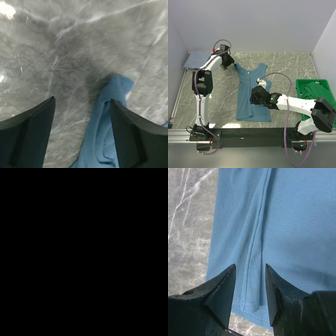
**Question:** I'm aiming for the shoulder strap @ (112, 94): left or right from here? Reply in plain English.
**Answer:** For the shoulder strap @ (112, 94), it's right.

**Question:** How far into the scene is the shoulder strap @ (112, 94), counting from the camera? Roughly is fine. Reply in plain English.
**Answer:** I'd estimate 19 cm.

